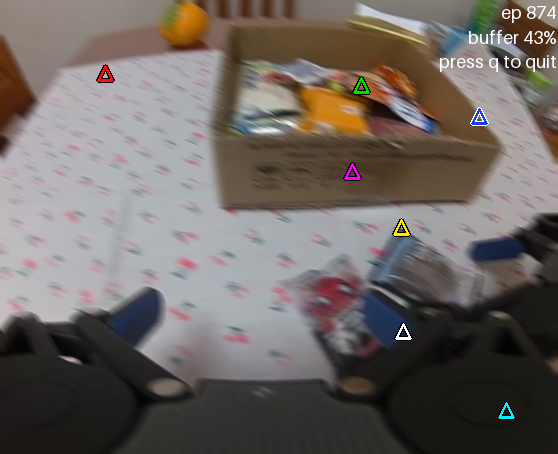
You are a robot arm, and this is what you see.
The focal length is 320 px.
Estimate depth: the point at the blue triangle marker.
The depth of the point at the blue triangle marker is 26 cm.

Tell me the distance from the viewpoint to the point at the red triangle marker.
The estimated depth of the point at the red triangle marker from the camera is 41 cm.

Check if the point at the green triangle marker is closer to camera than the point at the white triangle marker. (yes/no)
No.

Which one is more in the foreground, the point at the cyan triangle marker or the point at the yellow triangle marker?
Of the point at the cyan triangle marker and the point at the yellow triangle marker, nearest the camera position is the point at the cyan triangle marker.

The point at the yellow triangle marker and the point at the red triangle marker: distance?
A string stretched from the point at the yellow triangle marker to the point at the red triangle marker would measure 47 cm.

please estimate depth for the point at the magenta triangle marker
Judging by eye, the point at the magenta triangle marker is 24 cm from the camera.

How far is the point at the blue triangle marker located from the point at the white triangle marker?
Measured in 3D, the distance from the point at the blue triangle marker to the point at the white triangle marker is 27 cm.

